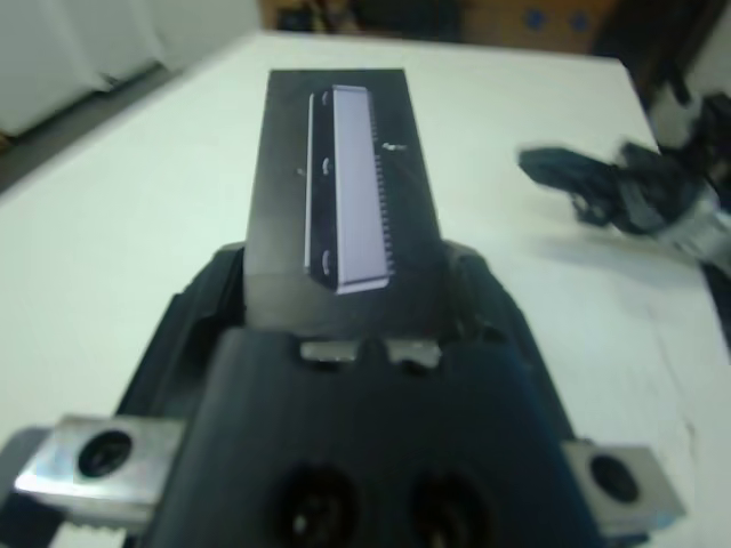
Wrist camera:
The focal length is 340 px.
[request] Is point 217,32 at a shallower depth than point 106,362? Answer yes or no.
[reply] no
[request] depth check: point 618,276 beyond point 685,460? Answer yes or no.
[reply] yes
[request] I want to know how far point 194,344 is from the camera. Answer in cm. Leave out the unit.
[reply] 7.4
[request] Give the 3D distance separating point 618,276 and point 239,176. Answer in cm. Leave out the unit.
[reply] 43.0
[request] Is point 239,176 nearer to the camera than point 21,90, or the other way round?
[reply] point 239,176
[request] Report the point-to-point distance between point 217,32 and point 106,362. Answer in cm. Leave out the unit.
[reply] 269.1
